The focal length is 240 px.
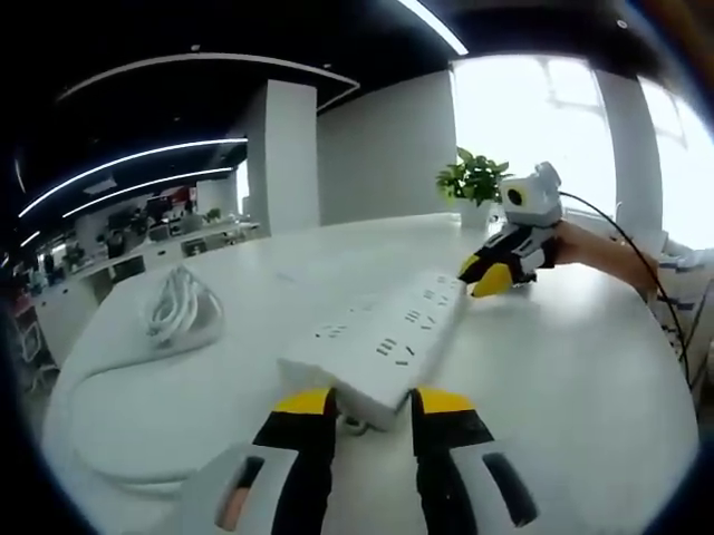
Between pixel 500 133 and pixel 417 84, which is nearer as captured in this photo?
pixel 500 133

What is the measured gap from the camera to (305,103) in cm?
216.1

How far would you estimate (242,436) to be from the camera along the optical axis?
100 mm

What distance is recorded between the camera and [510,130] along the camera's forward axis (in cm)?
161.9

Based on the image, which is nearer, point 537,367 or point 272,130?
point 537,367

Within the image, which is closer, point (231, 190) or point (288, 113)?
point (288, 113)

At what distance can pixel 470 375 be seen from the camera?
0.146m

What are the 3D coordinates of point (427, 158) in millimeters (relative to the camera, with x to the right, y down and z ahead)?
(661, -1350, 2296)

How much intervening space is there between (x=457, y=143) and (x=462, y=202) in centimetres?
164.2

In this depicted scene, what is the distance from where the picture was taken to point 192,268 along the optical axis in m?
0.498

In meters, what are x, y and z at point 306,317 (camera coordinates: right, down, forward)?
(-0.065, 0.038, 0.242)

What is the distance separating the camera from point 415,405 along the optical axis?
90 millimetres

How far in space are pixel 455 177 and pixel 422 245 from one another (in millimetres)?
583

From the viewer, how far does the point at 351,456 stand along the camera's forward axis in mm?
95

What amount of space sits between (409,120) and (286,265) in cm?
265.7

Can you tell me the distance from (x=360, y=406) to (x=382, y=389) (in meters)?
0.014

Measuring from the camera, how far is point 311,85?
2122mm
